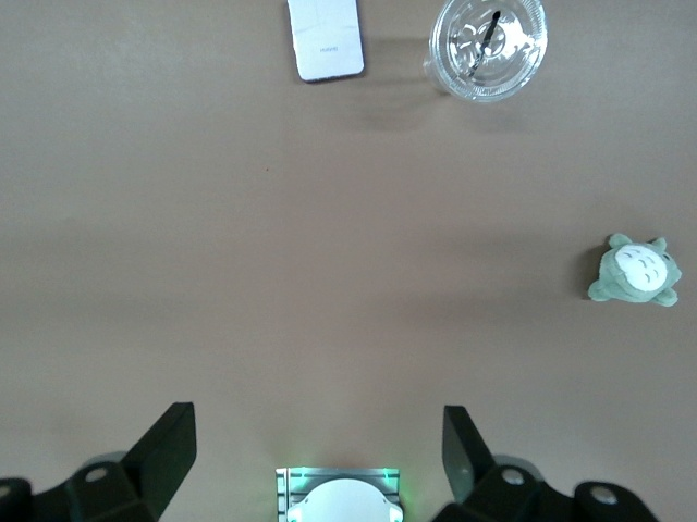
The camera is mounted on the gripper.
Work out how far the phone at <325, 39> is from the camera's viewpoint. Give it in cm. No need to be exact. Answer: About 47 cm.
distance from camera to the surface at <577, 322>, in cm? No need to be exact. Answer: Depth: 60 cm.
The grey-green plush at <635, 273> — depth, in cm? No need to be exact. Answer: Its depth is about 51 cm.
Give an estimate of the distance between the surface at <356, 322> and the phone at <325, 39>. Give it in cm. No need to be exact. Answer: Roughly 36 cm.
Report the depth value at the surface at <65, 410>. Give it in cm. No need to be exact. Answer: About 63 cm.
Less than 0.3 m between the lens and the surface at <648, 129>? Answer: No
